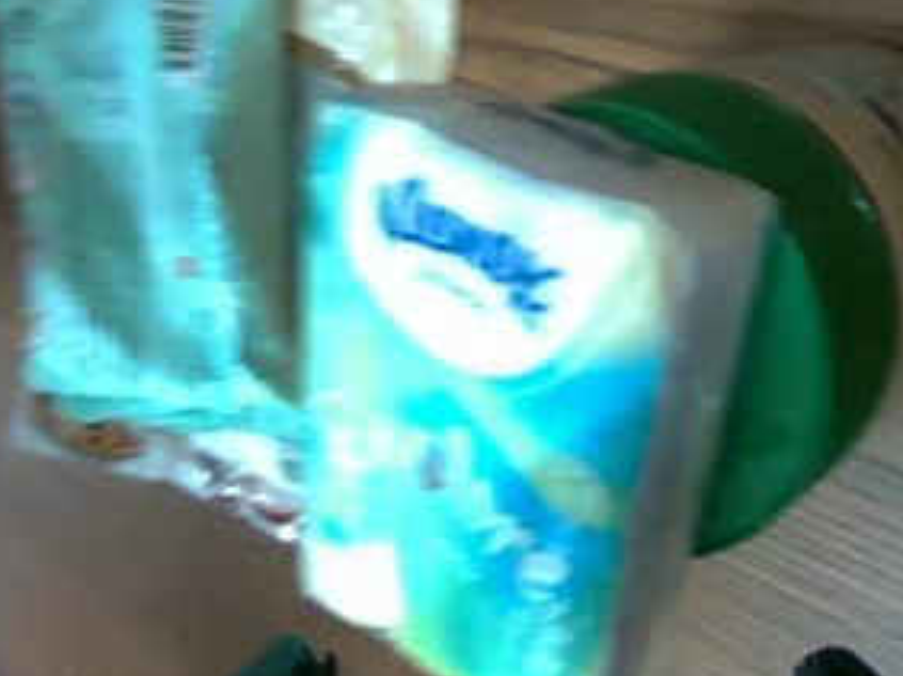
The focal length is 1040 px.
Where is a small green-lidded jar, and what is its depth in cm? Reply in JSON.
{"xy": [830, 123], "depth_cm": 14.3}
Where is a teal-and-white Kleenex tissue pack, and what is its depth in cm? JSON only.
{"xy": [529, 257], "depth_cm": 10.9}
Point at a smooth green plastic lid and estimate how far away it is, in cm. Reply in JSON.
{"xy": [709, 123], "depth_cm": 12.9}
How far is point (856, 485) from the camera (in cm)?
22.3
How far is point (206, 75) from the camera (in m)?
0.237
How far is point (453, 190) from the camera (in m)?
0.114
